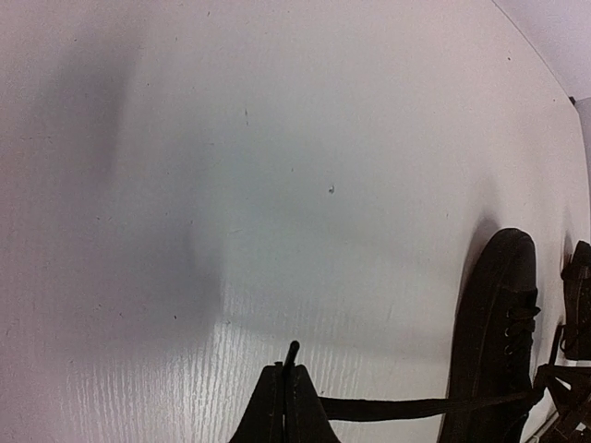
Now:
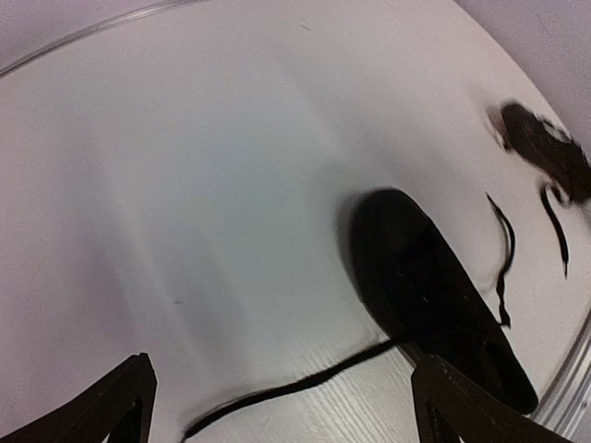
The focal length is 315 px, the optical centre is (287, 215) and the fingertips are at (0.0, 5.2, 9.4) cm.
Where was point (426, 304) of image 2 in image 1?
[503, 354]
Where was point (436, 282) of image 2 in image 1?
[519, 340]
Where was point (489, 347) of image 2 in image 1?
[514, 426]
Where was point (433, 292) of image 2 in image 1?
[513, 347]
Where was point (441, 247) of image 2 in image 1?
[534, 314]
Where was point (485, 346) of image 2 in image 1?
[513, 424]
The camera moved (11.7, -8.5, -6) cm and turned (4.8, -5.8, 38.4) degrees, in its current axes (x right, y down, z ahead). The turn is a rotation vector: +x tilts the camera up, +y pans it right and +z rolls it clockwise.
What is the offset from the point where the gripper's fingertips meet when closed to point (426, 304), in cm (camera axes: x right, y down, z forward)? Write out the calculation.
Match in image 1: (503, 354)
Lens distortion: too large to triangulate
Depth by eye ≈ 23.1 cm
Right of the camera ≈ 11.2 cm
Down from the camera ≈ 7.1 cm
From the fingertips = (right, down, depth) - fingertips = (11.2, 7.1, 23.1) - (0.0, 5.2, 9.4) = (11.2, 1.9, 13.7) cm
Would closing now pinch that exact spot? no
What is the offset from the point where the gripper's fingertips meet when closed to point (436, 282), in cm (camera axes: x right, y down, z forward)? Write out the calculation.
Match in image 1: (519, 340)
Lens distortion: too large to triangulate
Depth by eye ≈ 23.2 cm
Right of the camera ≈ 12.0 cm
Down from the camera ≈ 5.4 cm
From the fingertips = (right, down, depth) - fingertips = (12.0, 5.4, 23.2) - (0.0, 5.2, 9.4) = (12.0, 0.2, 13.8) cm
Would closing now pinch that exact spot? no
